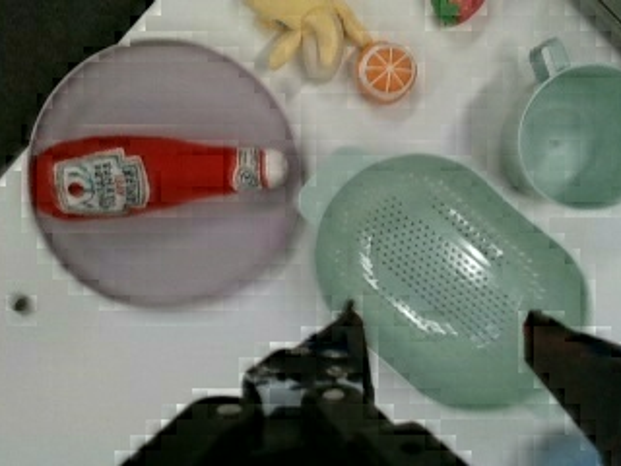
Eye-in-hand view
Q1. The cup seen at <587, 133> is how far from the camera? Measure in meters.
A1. 0.549 meters

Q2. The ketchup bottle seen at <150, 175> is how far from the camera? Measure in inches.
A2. 20.8 inches

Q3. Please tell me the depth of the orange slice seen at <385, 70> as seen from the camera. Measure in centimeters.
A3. 55.8 centimeters

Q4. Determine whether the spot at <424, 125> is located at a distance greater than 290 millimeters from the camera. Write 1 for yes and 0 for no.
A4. 1

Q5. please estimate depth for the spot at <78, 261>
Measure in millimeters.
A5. 572 millimeters

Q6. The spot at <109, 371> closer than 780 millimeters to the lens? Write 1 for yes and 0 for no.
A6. 1

